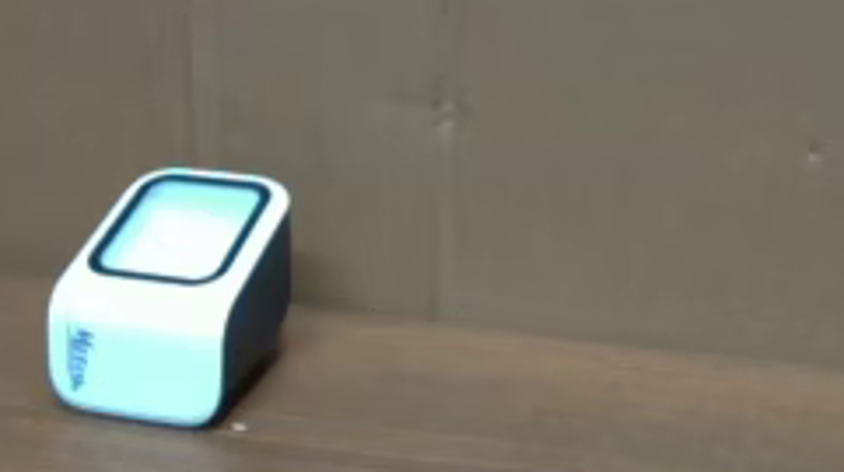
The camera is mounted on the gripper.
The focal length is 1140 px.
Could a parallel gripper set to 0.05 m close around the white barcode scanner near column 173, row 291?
No.
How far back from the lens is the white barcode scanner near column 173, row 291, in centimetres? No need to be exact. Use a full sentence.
From the viewpoint of this photo, the white barcode scanner near column 173, row 291 is 52 cm away.
